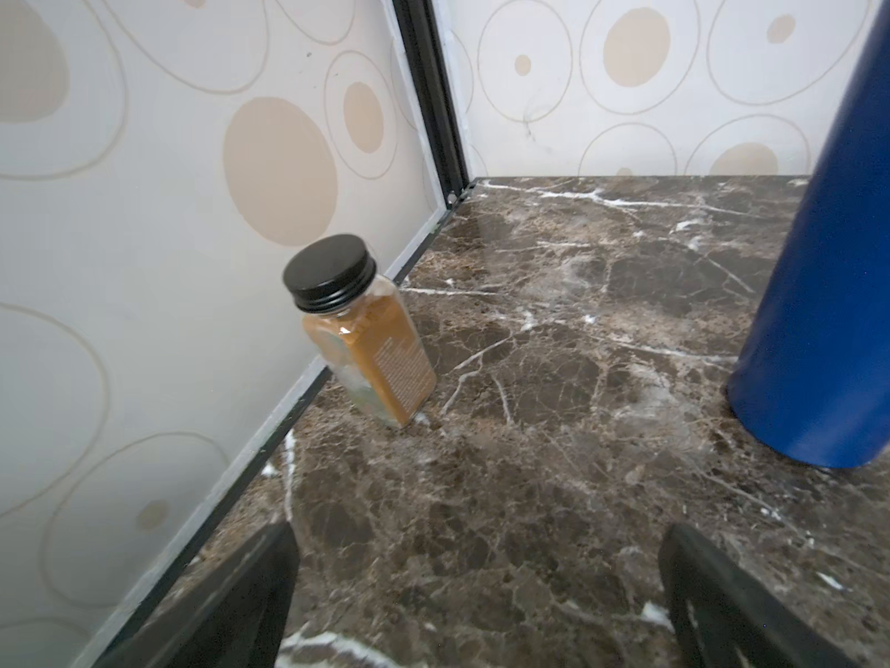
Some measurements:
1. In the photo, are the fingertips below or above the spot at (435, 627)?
above
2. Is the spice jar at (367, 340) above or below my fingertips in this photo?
above
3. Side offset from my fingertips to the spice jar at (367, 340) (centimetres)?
5.6 left
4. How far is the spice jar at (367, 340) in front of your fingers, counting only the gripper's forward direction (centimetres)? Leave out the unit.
10.7
